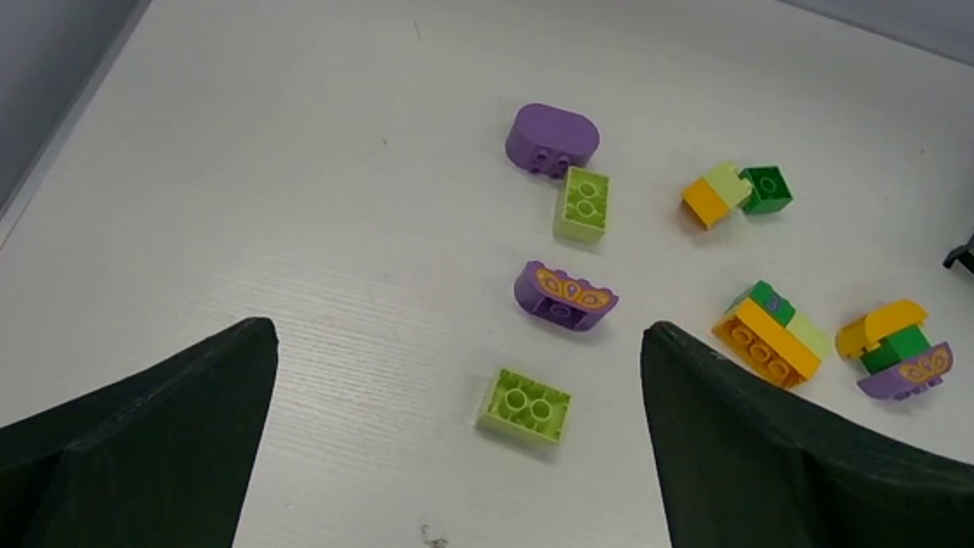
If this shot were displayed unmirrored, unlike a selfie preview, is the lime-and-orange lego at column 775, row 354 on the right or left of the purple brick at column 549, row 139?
Right.
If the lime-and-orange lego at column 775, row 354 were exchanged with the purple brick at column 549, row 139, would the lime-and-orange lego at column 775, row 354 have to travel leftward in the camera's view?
Yes.
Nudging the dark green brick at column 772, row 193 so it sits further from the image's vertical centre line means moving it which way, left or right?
Right.
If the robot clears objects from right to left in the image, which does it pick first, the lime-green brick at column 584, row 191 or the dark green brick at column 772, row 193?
The dark green brick.
